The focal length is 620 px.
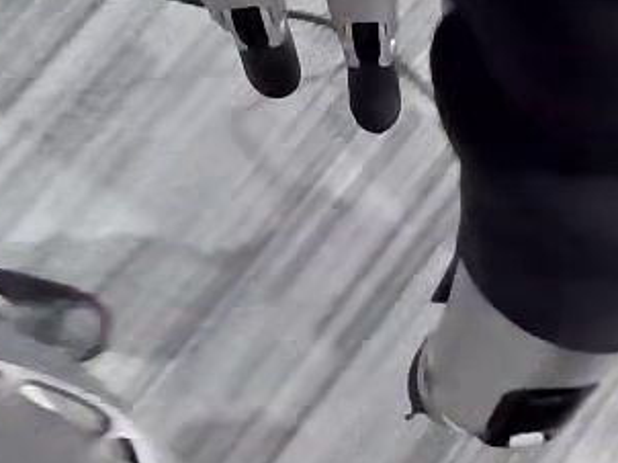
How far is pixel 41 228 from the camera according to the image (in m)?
0.605

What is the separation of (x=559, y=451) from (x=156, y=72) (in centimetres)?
54.4

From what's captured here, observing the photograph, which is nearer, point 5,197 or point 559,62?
point 559,62

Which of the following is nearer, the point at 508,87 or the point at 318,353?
the point at 508,87

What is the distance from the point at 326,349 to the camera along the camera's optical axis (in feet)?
2.008

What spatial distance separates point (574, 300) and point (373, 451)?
22.71 inches

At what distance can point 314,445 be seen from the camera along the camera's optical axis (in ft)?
2.031

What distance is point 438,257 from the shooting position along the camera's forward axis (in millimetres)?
605

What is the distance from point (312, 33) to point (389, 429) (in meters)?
0.390

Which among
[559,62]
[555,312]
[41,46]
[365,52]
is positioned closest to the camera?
[559,62]

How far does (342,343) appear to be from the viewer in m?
0.611

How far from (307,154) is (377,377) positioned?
0.744 ft

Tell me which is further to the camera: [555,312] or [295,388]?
[295,388]

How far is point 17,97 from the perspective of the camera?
0.599 m

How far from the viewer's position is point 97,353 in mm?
612

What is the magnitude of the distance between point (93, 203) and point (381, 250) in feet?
0.851

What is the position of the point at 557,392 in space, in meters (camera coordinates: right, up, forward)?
(0.055, -0.036, 0.132)

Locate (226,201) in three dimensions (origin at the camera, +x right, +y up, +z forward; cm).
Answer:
(-7.3, 2.8, 60.2)

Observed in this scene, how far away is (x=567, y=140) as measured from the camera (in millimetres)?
62

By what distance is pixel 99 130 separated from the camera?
23.60 inches

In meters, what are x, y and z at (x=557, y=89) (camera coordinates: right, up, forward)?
(0.024, 0.014, 0.057)

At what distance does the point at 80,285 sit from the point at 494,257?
56.9cm

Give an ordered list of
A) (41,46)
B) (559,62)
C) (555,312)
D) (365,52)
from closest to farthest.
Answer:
(559,62) < (555,312) < (365,52) < (41,46)
